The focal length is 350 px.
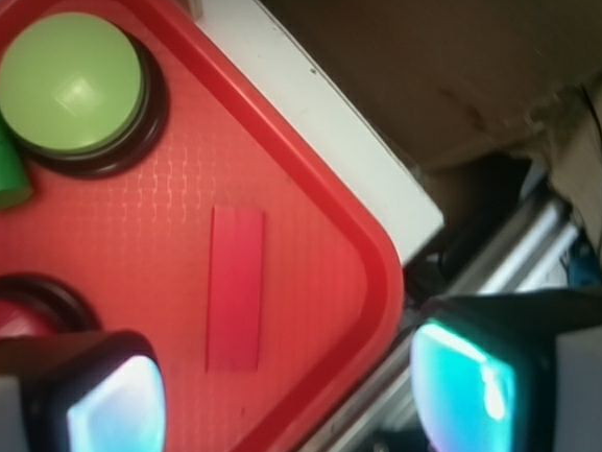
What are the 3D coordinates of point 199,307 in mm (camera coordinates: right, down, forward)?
(-61, 49, 204)

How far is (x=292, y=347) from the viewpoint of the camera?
213 millimetres

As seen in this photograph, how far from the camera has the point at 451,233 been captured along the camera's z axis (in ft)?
0.768

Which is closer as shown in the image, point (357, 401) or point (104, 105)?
point (104, 105)

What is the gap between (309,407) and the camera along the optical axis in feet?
0.650

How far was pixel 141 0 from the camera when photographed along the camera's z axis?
0.633 ft

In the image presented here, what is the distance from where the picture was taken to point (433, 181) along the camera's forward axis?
0.234 m

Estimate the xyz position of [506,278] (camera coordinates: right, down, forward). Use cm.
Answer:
(12.8, 3.2, 21.2)

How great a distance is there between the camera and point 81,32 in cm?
16.8

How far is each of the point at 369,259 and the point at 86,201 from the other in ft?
0.572

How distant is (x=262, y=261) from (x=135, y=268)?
7.6 centimetres

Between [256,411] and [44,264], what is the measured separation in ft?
0.508

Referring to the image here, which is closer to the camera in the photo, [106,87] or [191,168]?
[106,87]

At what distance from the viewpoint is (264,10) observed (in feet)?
0.715

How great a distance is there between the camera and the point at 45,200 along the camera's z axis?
0.627 feet

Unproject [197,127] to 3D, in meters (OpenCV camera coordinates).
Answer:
(-0.063, -0.060, 0.208)

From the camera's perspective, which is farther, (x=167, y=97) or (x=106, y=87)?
(x=167, y=97)

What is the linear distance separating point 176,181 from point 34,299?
0.327 ft

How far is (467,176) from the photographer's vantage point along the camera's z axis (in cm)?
23.7

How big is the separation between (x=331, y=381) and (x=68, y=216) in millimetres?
183

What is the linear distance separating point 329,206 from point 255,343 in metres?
0.095
